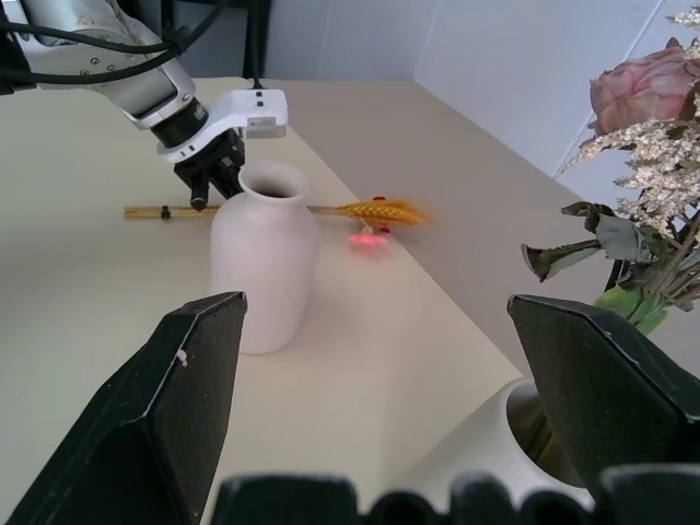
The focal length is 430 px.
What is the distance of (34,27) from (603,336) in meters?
0.34

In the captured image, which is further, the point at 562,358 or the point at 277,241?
the point at 277,241

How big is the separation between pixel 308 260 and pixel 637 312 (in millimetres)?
196

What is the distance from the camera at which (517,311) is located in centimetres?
10.3

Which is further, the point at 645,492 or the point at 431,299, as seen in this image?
the point at 431,299

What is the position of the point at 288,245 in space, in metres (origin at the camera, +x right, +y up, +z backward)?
(-0.037, 0.010, -0.285)

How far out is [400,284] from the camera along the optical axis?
454 millimetres

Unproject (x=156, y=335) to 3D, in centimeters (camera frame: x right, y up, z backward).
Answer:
(-3.1, -1.2, -7.2)

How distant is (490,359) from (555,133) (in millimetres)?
472

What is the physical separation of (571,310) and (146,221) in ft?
1.38

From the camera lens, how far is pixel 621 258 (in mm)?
163

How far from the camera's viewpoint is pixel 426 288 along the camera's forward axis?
462 millimetres

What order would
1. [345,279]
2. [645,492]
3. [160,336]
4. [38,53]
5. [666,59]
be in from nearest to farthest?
[645,492], [160,336], [666,59], [38,53], [345,279]

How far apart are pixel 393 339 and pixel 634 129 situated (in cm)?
27.2

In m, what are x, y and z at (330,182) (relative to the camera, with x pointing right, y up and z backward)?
(-0.018, 0.104, -0.570)

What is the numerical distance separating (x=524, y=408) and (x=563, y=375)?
146mm

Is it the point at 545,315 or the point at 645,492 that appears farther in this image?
the point at 545,315

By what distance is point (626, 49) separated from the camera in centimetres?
60.3

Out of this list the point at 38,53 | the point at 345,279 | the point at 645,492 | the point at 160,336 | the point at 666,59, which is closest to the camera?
the point at 645,492

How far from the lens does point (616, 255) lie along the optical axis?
16.2 cm

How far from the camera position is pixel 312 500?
0.05 m

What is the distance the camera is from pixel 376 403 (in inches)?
13.33

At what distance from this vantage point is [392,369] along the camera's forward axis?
0.37 metres
